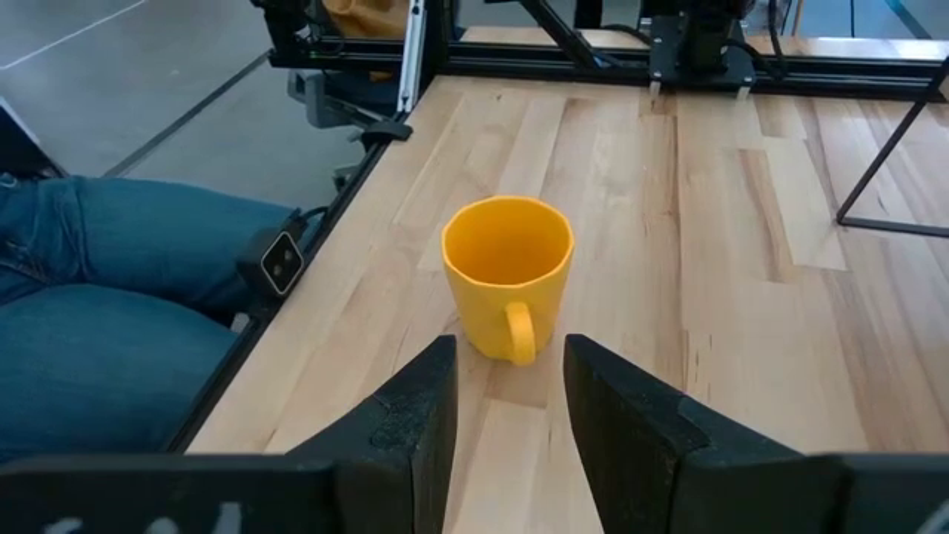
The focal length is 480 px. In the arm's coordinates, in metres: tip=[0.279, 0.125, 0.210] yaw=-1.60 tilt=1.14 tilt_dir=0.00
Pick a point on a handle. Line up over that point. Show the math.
Handle: pixel (519, 316)
Going straight down, the gripper lands: below the picture
Error right in the picture ≈ 0.010 m
Error up in the picture ≈ 0.127 m
Picture right, in the arm's axes = (cos(yaw), sin(yaw)) = (cos(-1.60), sin(-1.60)) = (-0.029, -1.000)
Picture up, in the arm's axes = (-sin(yaw), cos(yaw)) = (1.000, -0.029)
Move = error right × picture right + error up × picture up = 0.010 × (-0.029, -1.000) + 0.127 × (1.000, -0.029) = (0.127, -0.014) m
Target = tip + move = (0.279, 0.125) + (0.127, -0.014) = (0.406, 0.111) m
Length of the move = √(0.127² + (-0.014)²) = 0.128 m
Lined up already (within 0.02 m)? 0.128 ≥ 0.02, so no
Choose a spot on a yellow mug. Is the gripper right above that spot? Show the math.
Yellow mug: pixel (506, 236)
Going straight down, the gripper lands: below the picture
Error right in the picture ≈ 0.006 m
Error up in the picture ≈ 0.213 m
Picture right, in the arm's axes = (cos(yaw), sin(yaw)) = (cos(-1.60), sin(-1.60)) = (-0.029, -1.000)
Picture up, in the arm's axes = (-sin(yaw), cos(yaw)) = (1.000, -0.029)
Move = error right × picture right + error up × picture up = 0.006 × (-0.029, -1.000) + 0.213 × (1.000, -0.029) = (0.213, -0.012) m
Target = tip + move = (0.279, 0.125) + (0.213, -0.012) = (0.492, 0.113) m
Length of the move = √(0.213² + (-0.012)²) = 0.213 m
Lined up (within 0.02 m)? 0.213 ≥ 0.02, so no
